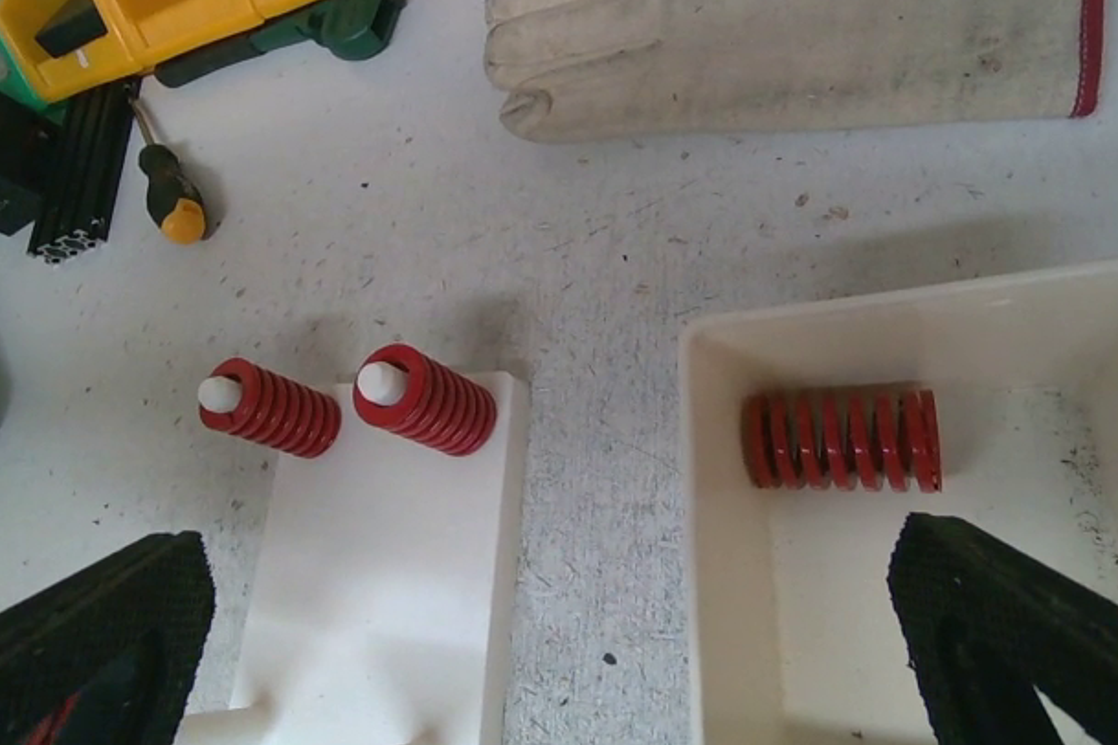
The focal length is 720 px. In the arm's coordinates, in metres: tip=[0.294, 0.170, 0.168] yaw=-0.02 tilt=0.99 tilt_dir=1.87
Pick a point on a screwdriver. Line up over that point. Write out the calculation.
Screwdriver: pixel (175, 202)
Going straight down, the gripper lands at: (709, 602)
Gap right in the image: about -0.301 m
Gap up in the image: about 0.229 m
Image right, in the arm's axes = (cos(yaw), sin(yaw)) = (cos(-0.02), sin(-0.02)) = (1.000, -0.020)
Image up, in the arm's axes = (-sin(yaw), cos(yaw)) = (0.020, 1.000)
Move = gap right * image right + gap up * image up = -0.301 * (1.000, -0.020) + 0.229 * (0.020, 1.000) = (-0.296, 0.235) m
New position = tip + move = (0.294, 0.170) + (-0.296, 0.235) = (-0.002, 0.405) m
Length of the move = sqrt((-0.296)^2 + 0.235^2) = 0.378 m
Lined up to begin with (within 0.02 m)? 0.378 >= 0.02, so no
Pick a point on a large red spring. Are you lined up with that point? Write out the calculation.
Large red spring: pixel (836, 437)
Going straight down, the gripper lands at: (709, 602)
Gap right in the image: about 0.033 m
Gap up in the image: about 0.045 m
Image right, in the arm's axes = (cos(yaw), sin(yaw)) = (cos(-0.02), sin(-0.02)) = (1.000, -0.020)
Image up, in the arm's axes = (-sin(yaw), cos(yaw)) = (0.020, 1.000)
Move = gap right * image right + gap up * image up = 0.033 * (1.000, -0.020) + 0.045 * (0.020, 1.000) = (0.034, 0.044) m
New position = tip + move = (0.294, 0.170) + (0.034, 0.044) = (0.328, 0.214) m
Length of the move = sqrt(0.034^2 + 0.044^2) = 0.056 m
Lined up (within 0.02 m)? 0.056 >= 0.02, so no
